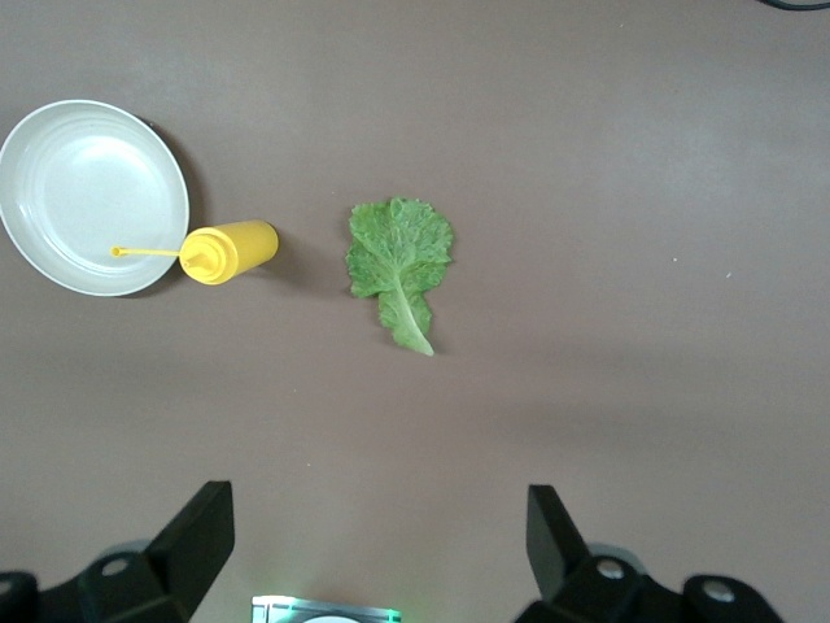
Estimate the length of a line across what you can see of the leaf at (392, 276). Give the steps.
Physical span ≈ 13.8 cm
Edge pixels: (383, 325), (408, 198)
Span in the image = √((408 - 383)² + (325 - 198)²) = 129 px
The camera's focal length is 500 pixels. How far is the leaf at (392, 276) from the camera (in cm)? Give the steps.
Distance from the camera = focal length · physical span / span in the image = 500 · 13.8 / 129 = 53.5 cm
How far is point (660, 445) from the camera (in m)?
0.607
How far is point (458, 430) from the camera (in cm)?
60.2
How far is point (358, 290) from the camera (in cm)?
55.5
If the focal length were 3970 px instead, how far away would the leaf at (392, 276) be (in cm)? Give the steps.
Distance from the camera = focal length · physical span / span in the image = 3970 · 13.8 / 129 = 424.7 cm
